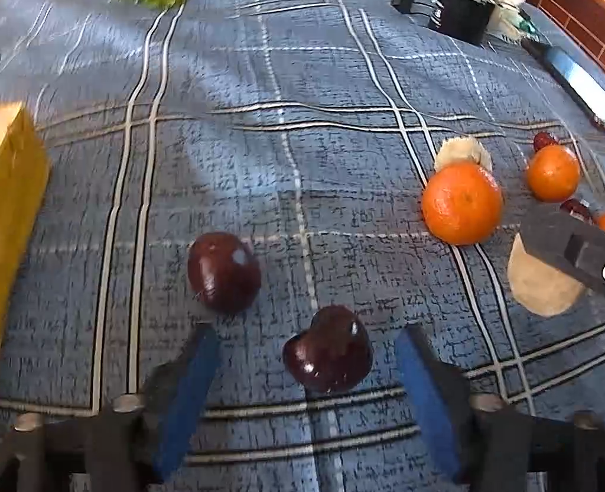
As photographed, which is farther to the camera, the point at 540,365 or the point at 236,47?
the point at 236,47

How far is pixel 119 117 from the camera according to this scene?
0.174 m

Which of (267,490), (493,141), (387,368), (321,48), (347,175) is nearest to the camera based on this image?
(267,490)

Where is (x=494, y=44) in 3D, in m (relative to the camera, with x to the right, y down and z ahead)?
(0.204, -0.213, 0.304)

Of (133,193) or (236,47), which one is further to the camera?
(236,47)

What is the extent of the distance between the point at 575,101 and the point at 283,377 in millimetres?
359

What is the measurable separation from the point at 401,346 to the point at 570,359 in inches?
4.04

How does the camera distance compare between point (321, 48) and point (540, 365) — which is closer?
point (540, 365)

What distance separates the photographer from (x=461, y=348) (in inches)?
5.23

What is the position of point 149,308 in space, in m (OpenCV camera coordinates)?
(-0.058, 0.024, 0.128)

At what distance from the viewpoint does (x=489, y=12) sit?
0.254 metres

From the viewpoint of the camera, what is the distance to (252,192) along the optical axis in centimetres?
15.8

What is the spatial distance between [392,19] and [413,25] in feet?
0.061

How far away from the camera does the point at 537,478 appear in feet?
0.341

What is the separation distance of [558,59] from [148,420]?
1.541 feet

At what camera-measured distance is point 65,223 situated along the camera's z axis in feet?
0.460

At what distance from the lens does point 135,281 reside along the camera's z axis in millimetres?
132

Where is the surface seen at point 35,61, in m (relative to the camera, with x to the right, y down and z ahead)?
(-0.212, -0.143, 0.201)

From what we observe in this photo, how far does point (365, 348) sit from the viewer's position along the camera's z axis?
0.376 feet

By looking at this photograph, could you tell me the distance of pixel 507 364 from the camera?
0.429 ft

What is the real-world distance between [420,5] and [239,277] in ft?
1.235

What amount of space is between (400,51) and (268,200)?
0.180 metres

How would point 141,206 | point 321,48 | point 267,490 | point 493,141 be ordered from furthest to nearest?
1. point 321,48
2. point 493,141
3. point 141,206
4. point 267,490
